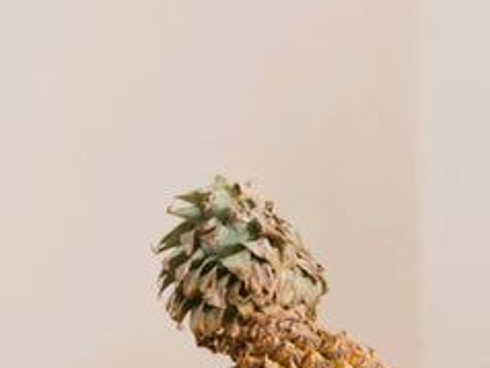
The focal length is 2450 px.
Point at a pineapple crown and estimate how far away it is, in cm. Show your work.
Pixel: (235, 268)
Edges: (182, 196), (278, 323)
Size in the image = √((278 - 182)² + (323 - 196)²) = 159 px
Physical size ≈ 9.1 cm
Depth = focal length × physical size / size in the image = 2450 × 9.1 / 159 = 140.2 cm
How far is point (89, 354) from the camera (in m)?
1.730
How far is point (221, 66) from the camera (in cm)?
187.1
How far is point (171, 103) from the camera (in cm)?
180.6
